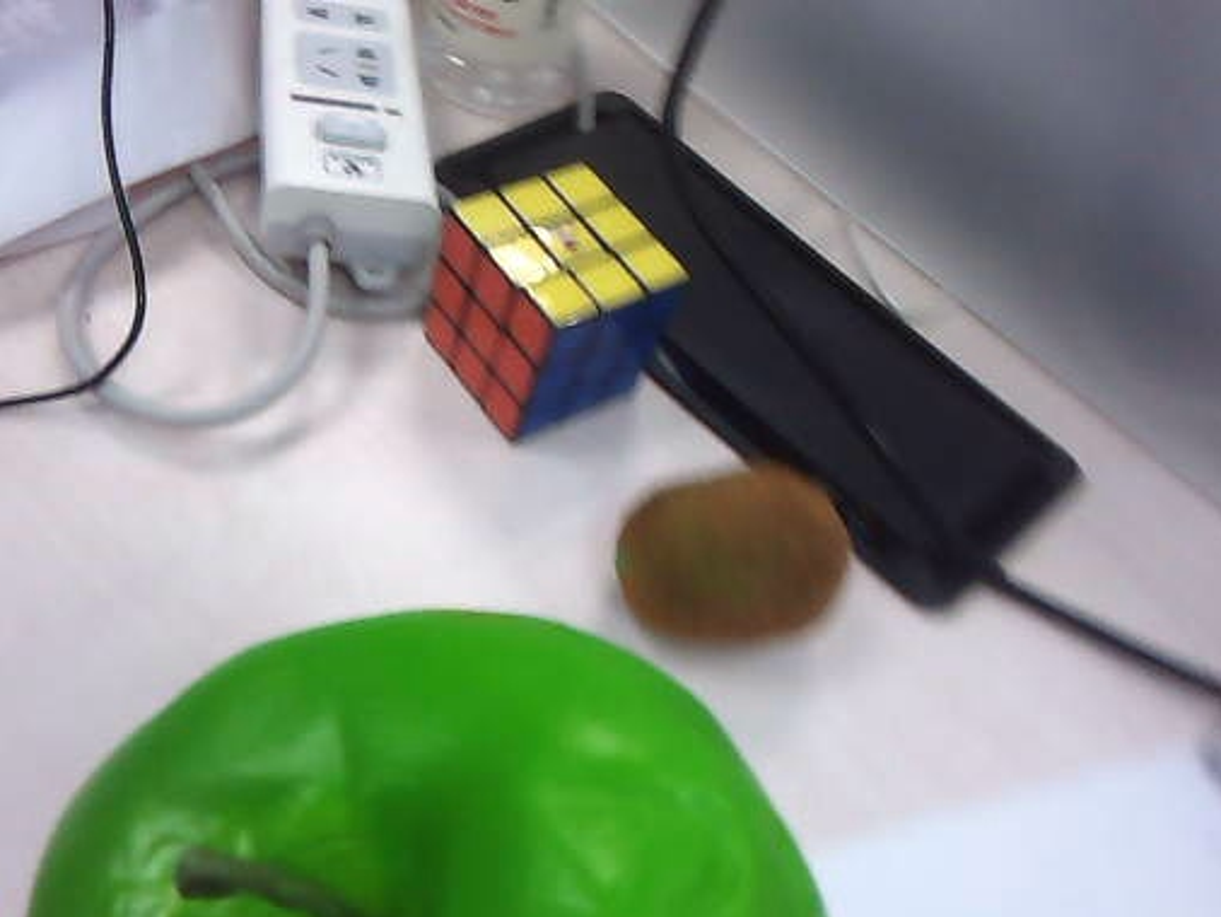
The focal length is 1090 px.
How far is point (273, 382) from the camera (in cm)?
34.0
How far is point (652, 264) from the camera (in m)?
0.345
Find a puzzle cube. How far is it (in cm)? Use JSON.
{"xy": [546, 290], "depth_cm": 32.8}
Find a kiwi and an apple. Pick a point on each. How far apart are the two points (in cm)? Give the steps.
Kiwi: at (734, 556), depth ≈ 30.4 cm
Apple: at (416, 906), depth ≈ 8.8 cm
Offset in the image plane ≈ 7.6 cm
Depth offset = 30.4 − 8.8 = 21.6 cm
Distance = √(offset in the image plane² + depth offset²) = √(7.6² + 21.6²) = 22.9 cm
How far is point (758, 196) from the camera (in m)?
0.468
